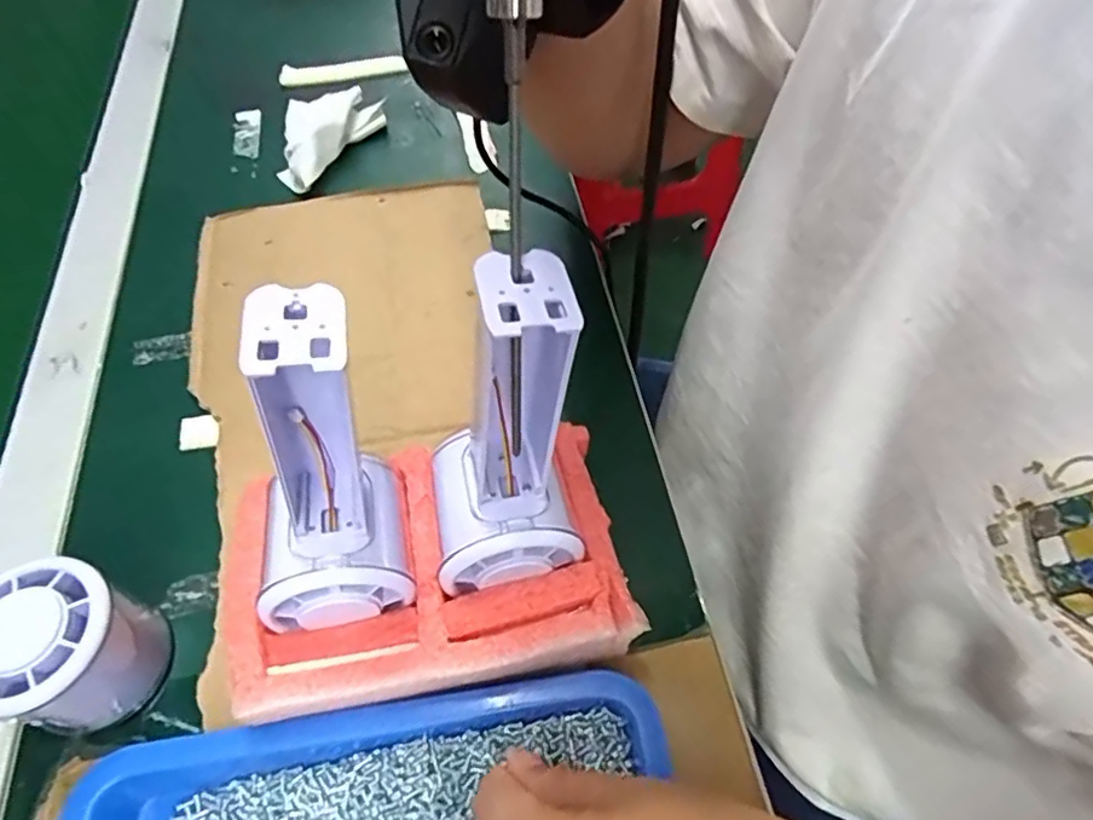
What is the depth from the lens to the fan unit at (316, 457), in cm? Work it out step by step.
Opposite edges: (316, 282), (340, 625)
Actual size parallel to the image plane ≈ 11.4 cm
Size in pixels = √((340 − 316)² + (625 − 282)²) = 344 px
Focal length ≈ 670 px
Distance = focal length × actual size ÷ size in pixels = 670 × 11.4 ÷ 344 = 22.2 cm
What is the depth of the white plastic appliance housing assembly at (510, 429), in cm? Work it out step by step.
Opposite edges: (499, 252), (503, 584)
Actual size parallel to the image plane ≈ 11.3 cm
Size in pixels = √((503 − 499)² + (584 − 252)²) = 332 px
Distance = focal length × actual size ÷ size in pixels = 670 × 11.3 ÷ 332 = 22.8 cm
